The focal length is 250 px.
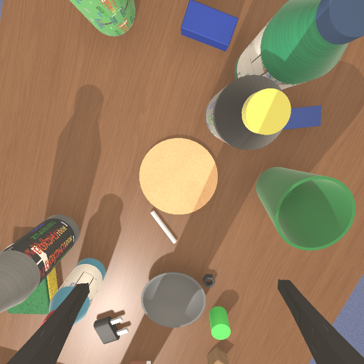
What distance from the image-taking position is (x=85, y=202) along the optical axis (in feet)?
1.108

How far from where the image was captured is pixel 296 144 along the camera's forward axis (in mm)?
315

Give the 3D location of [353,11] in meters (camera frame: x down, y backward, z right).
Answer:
(-0.087, -0.125, 0.088)

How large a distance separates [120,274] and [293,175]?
276 millimetres

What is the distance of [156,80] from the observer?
298mm

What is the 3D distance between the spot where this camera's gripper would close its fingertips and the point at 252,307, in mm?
303

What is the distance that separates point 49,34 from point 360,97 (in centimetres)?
38.0

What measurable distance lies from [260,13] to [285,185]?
0.201m

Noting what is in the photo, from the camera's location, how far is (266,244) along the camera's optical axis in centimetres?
35.0

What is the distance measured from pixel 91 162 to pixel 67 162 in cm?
3.3

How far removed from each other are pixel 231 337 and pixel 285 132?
324 millimetres

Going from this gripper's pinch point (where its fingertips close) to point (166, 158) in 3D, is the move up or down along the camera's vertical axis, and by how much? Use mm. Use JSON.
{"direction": "up", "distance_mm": 85}

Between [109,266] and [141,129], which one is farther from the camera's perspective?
[109,266]

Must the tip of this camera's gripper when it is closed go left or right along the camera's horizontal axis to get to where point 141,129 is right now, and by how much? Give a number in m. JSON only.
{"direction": "left", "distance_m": 0.053}

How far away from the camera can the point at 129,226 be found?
0.345m

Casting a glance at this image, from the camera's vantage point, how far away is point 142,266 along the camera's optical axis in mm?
361

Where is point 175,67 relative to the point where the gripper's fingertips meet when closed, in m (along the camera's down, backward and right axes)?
(-0.191, -0.166, -0.008)

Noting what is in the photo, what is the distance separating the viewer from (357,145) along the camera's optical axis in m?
0.314

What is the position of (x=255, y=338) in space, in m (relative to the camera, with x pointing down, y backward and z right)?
(0.250, -0.391, 0.117)

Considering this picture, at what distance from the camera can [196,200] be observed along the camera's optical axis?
33.1cm

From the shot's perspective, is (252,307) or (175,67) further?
(252,307)

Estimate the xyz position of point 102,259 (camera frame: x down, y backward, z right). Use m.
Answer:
(0.114, -0.359, -0.117)

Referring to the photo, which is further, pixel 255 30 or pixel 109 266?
pixel 109 266

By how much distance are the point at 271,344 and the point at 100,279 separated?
0.290m

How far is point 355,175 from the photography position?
0.324m
